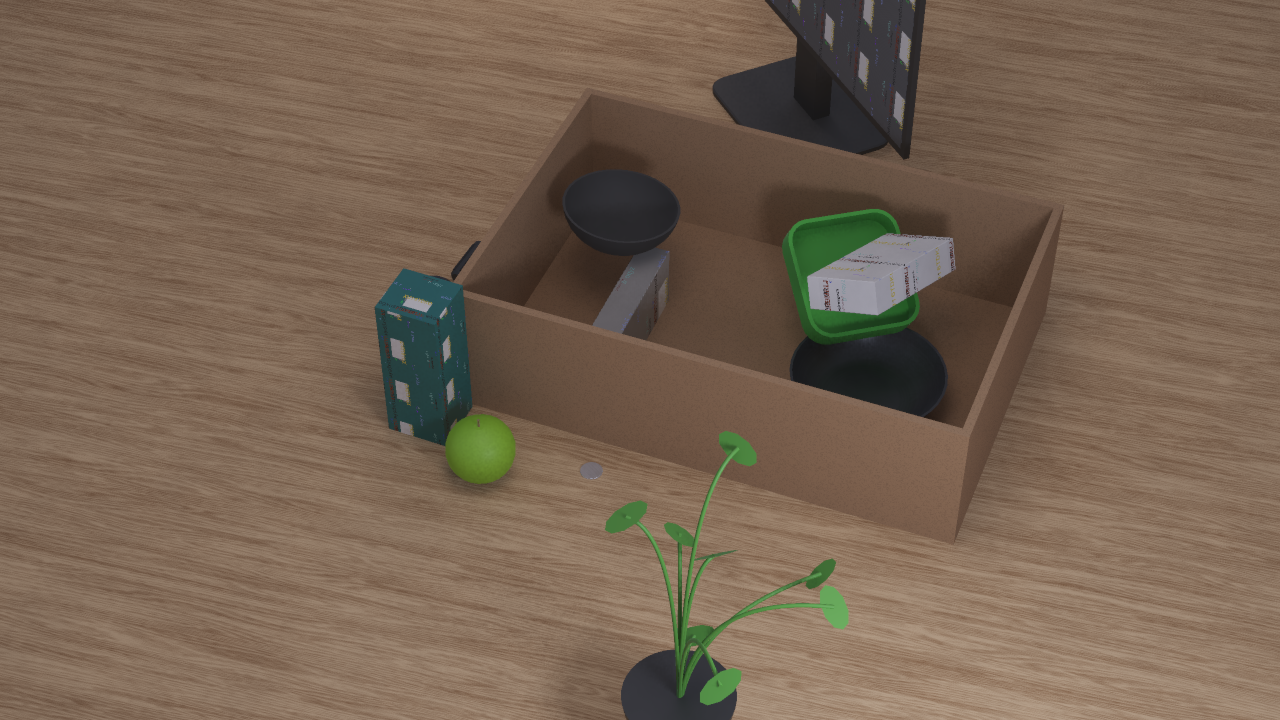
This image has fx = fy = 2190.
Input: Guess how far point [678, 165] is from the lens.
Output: About 271 cm.
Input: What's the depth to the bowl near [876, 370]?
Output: About 257 cm.
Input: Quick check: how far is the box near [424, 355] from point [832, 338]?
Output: About 47 cm.
